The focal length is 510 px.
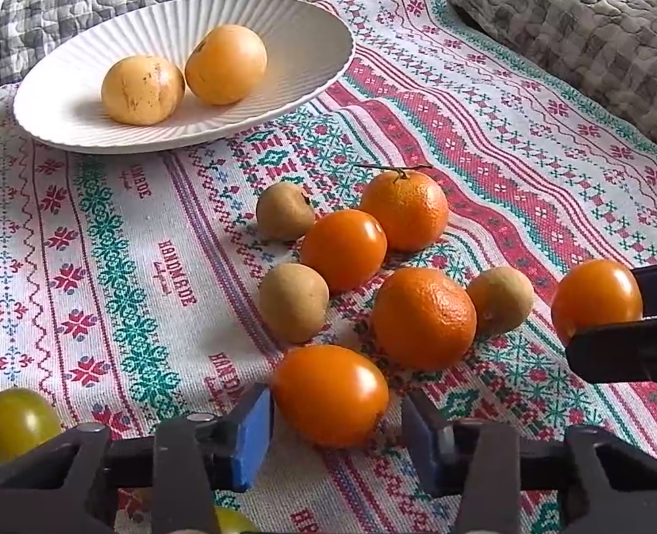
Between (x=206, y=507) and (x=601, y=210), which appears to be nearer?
(x=206, y=507)

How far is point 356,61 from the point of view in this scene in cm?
33.4

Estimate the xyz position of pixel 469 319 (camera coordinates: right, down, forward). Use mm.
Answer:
(49, 18, 168)

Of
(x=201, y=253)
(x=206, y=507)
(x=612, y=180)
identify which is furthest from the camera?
(x=612, y=180)

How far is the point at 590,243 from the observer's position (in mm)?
221

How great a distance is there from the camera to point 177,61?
1.066 feet

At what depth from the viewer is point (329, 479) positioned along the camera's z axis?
0.499ft

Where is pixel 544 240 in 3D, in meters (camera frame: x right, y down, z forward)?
(0.100, -0.013, 0.220)

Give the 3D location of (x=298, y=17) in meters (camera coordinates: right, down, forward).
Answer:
(-0.022, -0.173, 0.319)

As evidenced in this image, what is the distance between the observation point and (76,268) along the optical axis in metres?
0.212

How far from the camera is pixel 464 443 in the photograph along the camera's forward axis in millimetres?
103

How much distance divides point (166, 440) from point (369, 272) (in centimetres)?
11.7

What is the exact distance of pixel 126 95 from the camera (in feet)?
0.830

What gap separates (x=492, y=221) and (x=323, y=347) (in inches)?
4.28

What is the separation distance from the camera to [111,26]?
1.053 ft

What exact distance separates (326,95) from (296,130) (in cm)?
5.9

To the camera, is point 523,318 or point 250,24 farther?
point 250,24

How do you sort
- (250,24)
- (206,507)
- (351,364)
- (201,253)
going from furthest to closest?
(250,24)
(201,253)
(351,364)
(206,507)

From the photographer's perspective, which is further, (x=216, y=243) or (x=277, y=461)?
(x=216, y=243)

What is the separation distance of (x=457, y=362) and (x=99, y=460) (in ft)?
0.442

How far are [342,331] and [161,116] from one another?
17.2 centimetres

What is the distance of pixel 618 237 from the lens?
0.741 ft

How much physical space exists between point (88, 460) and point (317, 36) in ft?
0.949
